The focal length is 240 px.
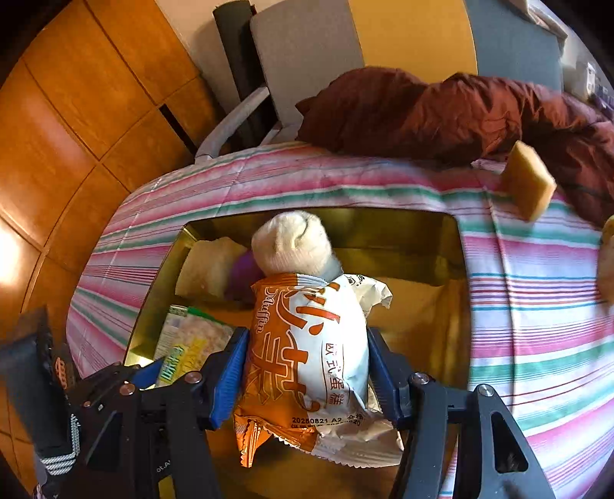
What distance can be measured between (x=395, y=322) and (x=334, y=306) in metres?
0.090

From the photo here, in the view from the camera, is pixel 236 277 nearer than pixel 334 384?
No

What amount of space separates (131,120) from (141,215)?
0.608 metres

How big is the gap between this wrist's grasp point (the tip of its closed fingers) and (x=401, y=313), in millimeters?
83

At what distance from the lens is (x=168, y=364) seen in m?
0.166

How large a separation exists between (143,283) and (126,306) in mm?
53

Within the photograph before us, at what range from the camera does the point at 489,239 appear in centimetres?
16.9

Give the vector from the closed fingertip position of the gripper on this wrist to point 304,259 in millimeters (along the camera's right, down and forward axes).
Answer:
(-2, -42, 23)

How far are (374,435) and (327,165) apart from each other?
288 mm

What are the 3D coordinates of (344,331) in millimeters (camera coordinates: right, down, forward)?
(16, 26, 94)

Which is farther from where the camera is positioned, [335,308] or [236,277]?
[236,277]

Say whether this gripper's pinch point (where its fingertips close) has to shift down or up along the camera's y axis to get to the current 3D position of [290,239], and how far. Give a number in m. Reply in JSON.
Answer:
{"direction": "up", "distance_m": 0.055}

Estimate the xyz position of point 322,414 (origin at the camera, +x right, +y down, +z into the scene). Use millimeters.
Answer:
(6, 58, 81)

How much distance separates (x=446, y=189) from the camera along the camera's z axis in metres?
0.214

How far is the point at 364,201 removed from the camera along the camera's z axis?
235mm

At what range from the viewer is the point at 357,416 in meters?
0.079

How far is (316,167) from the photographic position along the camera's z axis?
11.35 inches

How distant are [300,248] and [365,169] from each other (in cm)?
16.8

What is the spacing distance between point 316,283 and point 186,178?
454mm

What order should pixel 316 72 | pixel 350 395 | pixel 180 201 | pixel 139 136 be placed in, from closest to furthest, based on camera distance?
1. pixel 350 395
2. pixel 180 201
3. pixel 316 72
4. pixel 139 136

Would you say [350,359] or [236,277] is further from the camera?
[236,277]

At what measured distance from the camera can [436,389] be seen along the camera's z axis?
6.5 centimetres

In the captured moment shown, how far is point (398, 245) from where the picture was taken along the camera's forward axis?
0.608 ft

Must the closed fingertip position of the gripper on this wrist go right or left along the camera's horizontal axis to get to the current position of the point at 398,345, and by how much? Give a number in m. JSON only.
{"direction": "right", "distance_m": 0.067}

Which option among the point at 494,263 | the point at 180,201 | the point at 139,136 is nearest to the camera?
the point at 494,263

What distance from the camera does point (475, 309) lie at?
14.8cm

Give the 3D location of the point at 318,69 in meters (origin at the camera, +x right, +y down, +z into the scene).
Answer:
(0.043, -0.669, 0.581)
